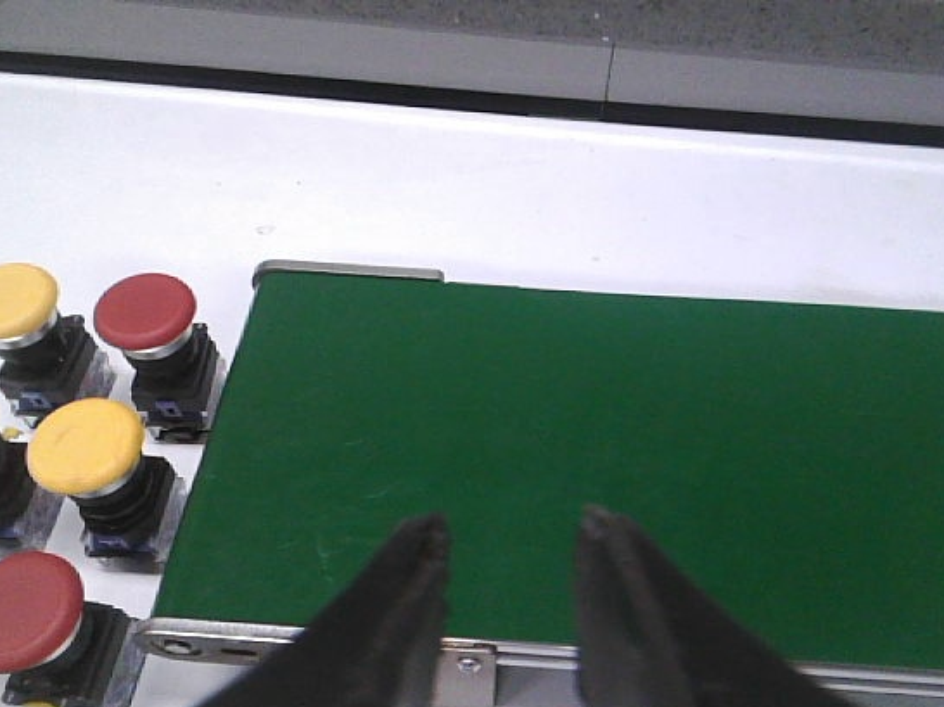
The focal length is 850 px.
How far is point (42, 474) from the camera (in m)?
0.290
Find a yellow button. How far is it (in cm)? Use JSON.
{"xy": [87, 445], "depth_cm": 29.7}
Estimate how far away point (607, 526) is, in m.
0.115
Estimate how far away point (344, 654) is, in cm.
7.8
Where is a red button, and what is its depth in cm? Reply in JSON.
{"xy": [21, 605], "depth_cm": 26.2}
